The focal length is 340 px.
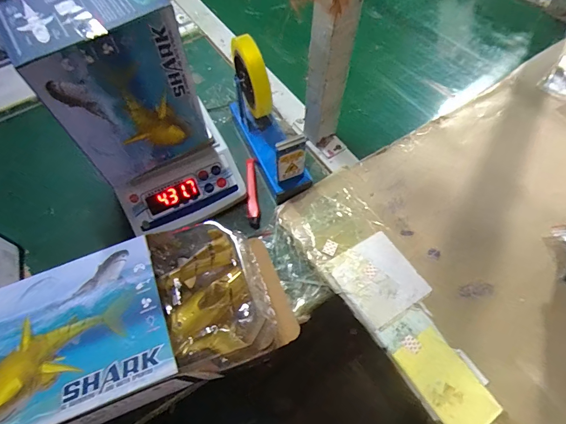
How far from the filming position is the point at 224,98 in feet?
2.076

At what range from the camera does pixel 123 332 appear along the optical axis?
1.078 ft

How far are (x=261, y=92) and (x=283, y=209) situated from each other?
168mm

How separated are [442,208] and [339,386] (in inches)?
30.27

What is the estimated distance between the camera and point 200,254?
0.420 m

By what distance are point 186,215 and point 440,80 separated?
54.2 centimetres

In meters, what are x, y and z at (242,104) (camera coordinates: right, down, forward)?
(-0.065, -0.170, 0.535)

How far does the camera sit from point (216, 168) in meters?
0.506

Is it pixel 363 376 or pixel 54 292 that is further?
pixel 363 376

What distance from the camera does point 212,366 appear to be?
0.368 meters

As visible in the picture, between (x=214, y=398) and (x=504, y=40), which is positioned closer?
(x=504, y=40)

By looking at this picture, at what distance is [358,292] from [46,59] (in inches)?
16.55

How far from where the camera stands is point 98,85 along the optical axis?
1.097 ft

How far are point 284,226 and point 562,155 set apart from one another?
0.461 m

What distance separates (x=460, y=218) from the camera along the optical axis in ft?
1.679

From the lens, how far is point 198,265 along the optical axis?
41.8 centimetres

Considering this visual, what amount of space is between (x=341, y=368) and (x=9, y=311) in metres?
0.946

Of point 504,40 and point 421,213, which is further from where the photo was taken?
point 504,40

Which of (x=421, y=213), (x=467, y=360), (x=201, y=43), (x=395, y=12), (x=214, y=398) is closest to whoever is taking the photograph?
(x=467, y=360)

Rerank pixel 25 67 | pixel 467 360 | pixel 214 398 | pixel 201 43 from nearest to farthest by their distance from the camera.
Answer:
pixel 25 67, pixel 467 360, pixel 201 43, pixel 214 398

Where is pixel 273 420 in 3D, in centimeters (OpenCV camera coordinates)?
(-3.2, 62.4, 104.6)

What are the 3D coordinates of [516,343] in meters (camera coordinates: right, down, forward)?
(0.278, 0.156, 0.434)

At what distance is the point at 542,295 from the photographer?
461 millimetres
